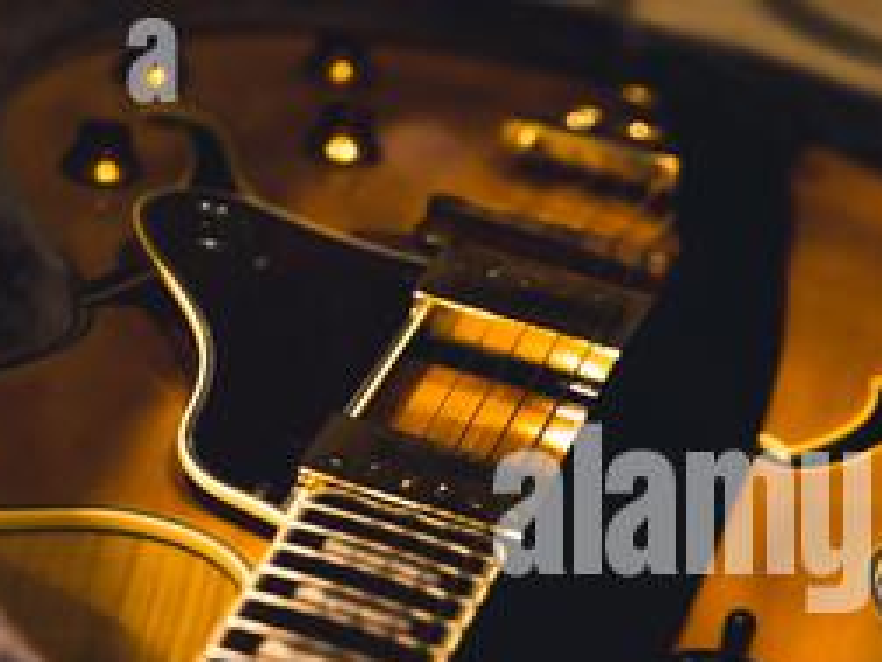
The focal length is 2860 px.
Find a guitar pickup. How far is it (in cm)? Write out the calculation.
Pixel: (533, 292)
Endpoints: (428, 267), (642, 316)
Size in pixels = √((642 − 428)² + (316 − 267)²) = 220 px
Real size ≈ 7.6 cm
Depth = focal length × real size / size in pixels = 2860 × 7.6 / 220 = 98.8 cm
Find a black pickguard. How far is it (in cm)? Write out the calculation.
Pixel: (271, 327)
Endpoints: (253, 204), (285, 495)
Size in pixels = √((285 − 253)² + (495 − 204)²) = 293 px
Real size ≈ 9.9 cm
Depth = focal length × real size / size in pixels = 2860 × 9.9 / 293 = 96.6 cm
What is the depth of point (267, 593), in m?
0.82
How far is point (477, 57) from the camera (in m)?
1.21
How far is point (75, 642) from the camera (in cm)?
85.8
